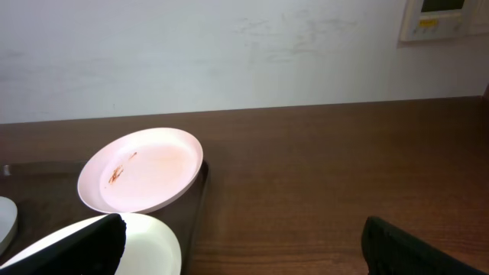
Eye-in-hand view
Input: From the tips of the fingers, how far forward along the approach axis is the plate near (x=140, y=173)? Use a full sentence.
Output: The forward distance from the fingertips along the gripper's pointing direction to the plate near (x=140, y=173) is 26.6 cm.
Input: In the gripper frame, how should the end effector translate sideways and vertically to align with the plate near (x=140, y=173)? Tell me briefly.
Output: Move 16.7 cm to the left and 14.8 cm down.
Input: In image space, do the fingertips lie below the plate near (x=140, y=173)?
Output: Yes.
